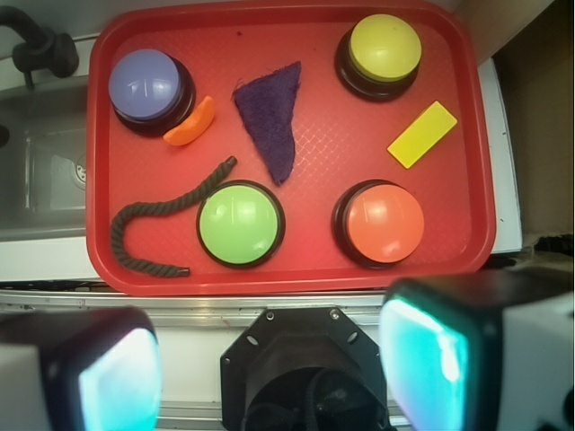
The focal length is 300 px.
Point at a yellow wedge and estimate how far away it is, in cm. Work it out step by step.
Location: (421, 135)
Opposite edges: (411, 124), (433, 146)
Size in the image = sqrt((433 - 411)^2 + (146 - 124)^2) = 31 px
True size ≈ 3.3 cm
Distance = focal length * true size / size in the image = 300 * 3.3 / 31 = 31.9 cm
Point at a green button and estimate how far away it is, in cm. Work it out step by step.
Location: (240, 222)
Opposite edges: (197, 224), (283, 224)
Size in the image = 283 - 197 = 86 px
True size ≈ 7.7 cm
Distance = focal length * true size / size in the image = 300 * 7.7 / 86 = 26.9 cm
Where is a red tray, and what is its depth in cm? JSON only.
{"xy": [467, 135], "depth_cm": 30.4}
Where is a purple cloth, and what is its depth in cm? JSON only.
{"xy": [272, 116], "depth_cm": 29.9}
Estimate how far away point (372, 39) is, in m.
0.277
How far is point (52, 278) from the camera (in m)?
0.287
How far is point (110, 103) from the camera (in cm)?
29.9
